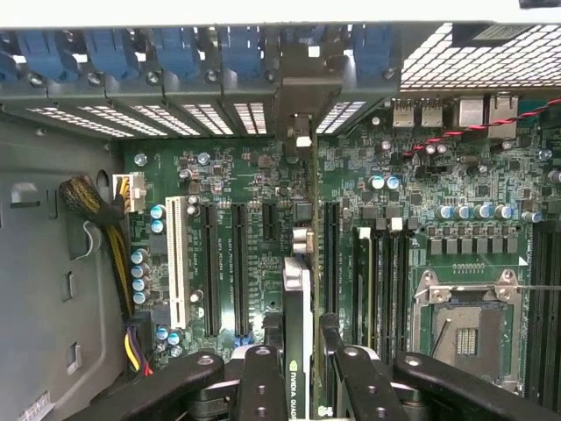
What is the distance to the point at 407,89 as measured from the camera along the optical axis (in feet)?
0.624

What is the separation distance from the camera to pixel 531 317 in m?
0.237

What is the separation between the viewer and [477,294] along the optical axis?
236 mm

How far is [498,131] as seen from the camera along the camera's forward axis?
0.201 meters

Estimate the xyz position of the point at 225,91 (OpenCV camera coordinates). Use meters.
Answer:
(-0.019, -0.043, 0.121)

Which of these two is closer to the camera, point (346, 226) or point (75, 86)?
point (75, 86)

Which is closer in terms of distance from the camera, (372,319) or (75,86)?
(75,86)

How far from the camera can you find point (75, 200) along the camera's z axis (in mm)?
161

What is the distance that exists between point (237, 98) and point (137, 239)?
0.144 metres

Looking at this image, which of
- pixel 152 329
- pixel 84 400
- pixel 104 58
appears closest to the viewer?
pixel 104 58

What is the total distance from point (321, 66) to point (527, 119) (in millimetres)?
186

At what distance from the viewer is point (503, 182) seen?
0.762 ft

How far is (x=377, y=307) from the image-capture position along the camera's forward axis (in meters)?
0.236

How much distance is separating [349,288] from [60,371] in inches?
6.77

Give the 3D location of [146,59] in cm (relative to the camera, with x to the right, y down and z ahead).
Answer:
(-4.5, -5.3, 11.6)

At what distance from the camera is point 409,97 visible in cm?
20.6

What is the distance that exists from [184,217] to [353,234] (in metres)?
0.113
